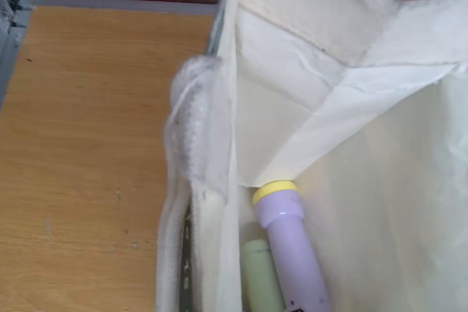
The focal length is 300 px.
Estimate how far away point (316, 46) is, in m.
0.13
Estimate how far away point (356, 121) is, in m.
0.18
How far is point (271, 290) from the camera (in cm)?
25.4
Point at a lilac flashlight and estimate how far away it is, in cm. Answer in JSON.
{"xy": [279, 209], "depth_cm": 25.9}
